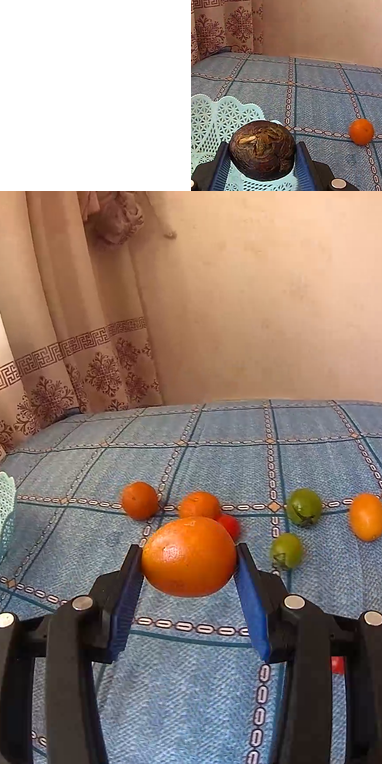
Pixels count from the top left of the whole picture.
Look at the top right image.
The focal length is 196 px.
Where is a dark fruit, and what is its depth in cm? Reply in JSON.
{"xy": [262, 151], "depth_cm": 10.7}
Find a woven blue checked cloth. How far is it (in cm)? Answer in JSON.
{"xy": [342, 93], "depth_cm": 37.0}
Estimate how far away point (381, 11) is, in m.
0.874
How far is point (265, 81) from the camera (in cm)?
39.8
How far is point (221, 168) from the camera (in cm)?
9.7
